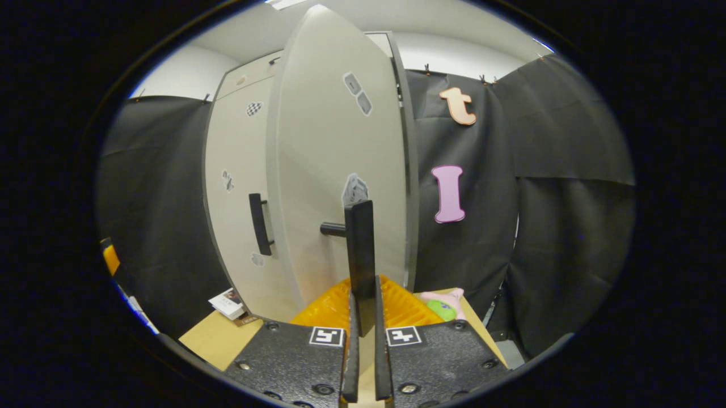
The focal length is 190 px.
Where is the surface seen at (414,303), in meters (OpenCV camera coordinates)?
(0.030, 0.065, 0.094)

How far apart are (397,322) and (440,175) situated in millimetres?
821

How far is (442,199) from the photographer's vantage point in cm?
78.7

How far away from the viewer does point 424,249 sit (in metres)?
0.835

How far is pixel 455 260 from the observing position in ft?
2.679

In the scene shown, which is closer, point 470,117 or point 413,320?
point 413,320

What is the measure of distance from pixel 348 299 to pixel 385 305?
0.086ft

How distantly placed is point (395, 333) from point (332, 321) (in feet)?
0.121

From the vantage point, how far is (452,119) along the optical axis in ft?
2.541

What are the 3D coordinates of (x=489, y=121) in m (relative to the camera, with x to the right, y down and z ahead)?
(0.707, -0.557, 0.737)

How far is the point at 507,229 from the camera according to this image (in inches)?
29.58

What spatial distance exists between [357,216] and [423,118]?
3.001 ft

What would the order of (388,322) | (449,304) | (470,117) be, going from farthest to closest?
(470,117), (449,304), (388,322)

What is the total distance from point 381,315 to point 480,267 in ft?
3.247

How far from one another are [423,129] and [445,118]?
15.8cm

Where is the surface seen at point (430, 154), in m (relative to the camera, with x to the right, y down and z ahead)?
(0.322, -0.296, 0.806)

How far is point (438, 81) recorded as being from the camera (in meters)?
0.764

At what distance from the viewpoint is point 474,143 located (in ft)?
2.506

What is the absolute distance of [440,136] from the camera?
79.2cm

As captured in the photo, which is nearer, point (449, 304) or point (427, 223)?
point (449, 304)

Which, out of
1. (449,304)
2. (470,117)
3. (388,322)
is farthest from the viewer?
(470,117)

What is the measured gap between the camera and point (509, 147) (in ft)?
2.359
